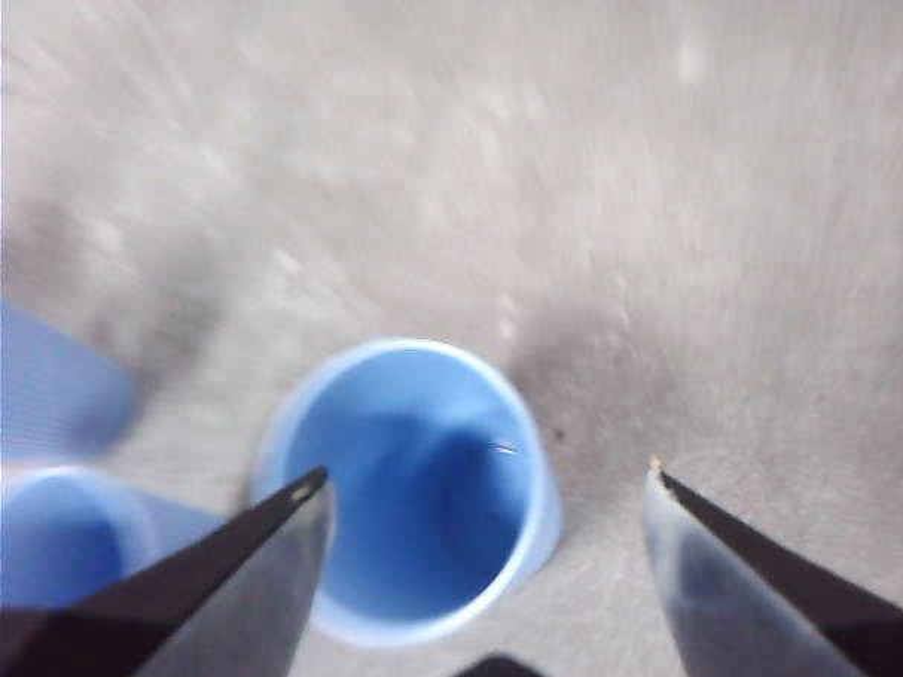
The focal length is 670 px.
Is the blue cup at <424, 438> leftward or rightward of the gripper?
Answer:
Left.
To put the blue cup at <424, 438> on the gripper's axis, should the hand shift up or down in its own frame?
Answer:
Down.
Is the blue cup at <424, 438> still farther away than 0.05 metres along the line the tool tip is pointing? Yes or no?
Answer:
Yes.
